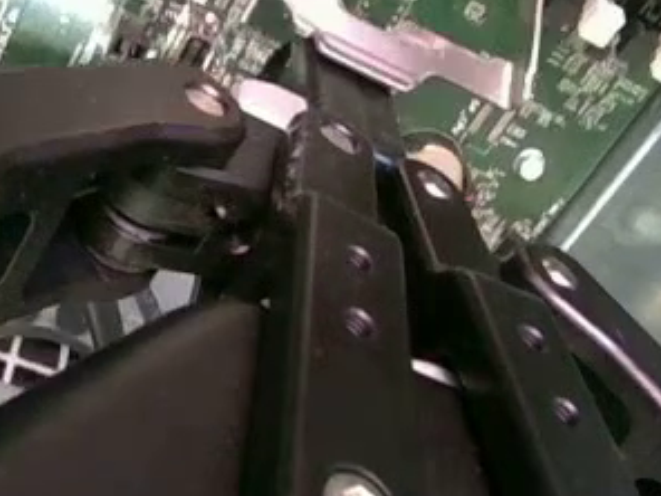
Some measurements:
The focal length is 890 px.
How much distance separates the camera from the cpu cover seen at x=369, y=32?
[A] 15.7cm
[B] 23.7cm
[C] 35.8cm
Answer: A
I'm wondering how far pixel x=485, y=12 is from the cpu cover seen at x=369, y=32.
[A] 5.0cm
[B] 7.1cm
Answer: A
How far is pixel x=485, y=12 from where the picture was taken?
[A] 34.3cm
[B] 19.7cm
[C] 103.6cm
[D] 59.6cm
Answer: B
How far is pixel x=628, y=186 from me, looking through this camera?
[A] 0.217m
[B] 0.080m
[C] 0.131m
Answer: A
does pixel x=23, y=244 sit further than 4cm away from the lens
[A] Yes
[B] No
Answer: A
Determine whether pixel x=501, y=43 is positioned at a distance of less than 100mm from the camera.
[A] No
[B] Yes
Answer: A
